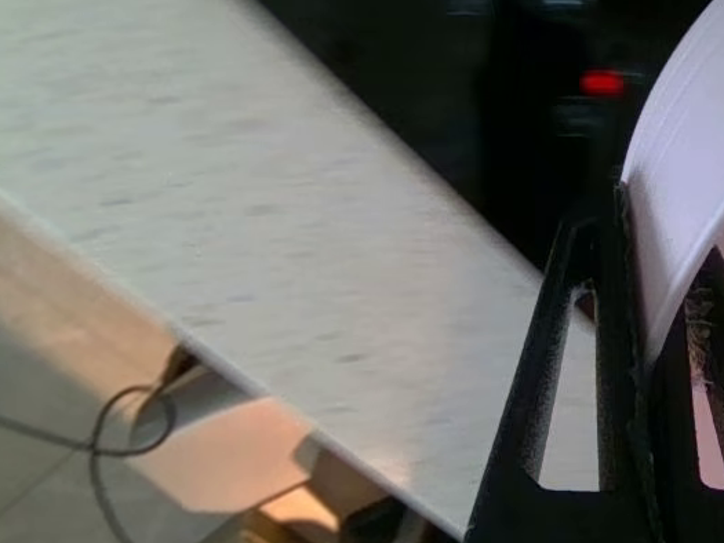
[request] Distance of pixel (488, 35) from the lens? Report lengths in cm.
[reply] 24.2 centimeters.
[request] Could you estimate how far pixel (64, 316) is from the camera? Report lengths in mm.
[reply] 1389 millimeters.
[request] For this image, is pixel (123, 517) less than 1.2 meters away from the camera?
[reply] No.
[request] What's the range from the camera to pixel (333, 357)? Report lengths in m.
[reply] 0.307 meters.
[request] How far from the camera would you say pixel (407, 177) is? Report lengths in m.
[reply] 0.271 meters.
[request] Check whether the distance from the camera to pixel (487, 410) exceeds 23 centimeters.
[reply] Yes.
